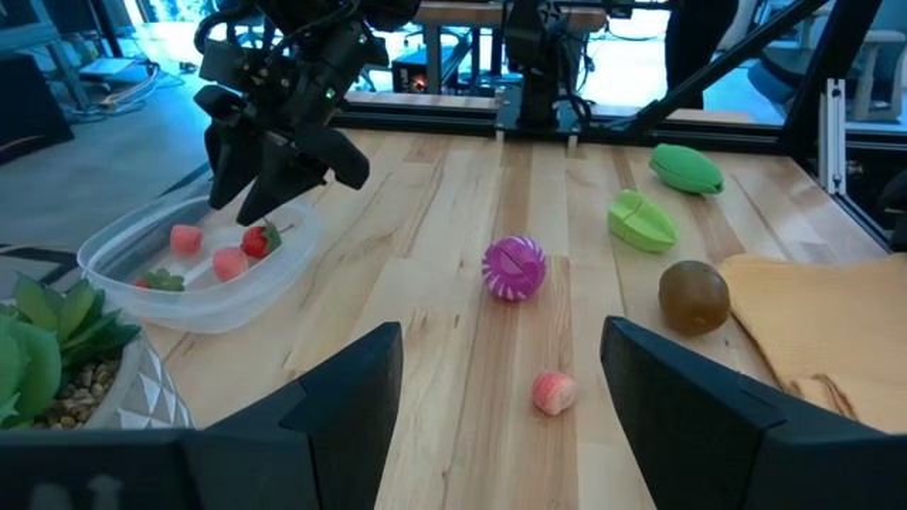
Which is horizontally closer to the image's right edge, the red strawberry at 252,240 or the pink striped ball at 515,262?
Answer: The pink striped ball.
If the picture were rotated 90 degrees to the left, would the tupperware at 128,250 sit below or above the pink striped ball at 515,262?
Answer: Below.
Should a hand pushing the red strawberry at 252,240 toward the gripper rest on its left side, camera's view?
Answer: Yes.
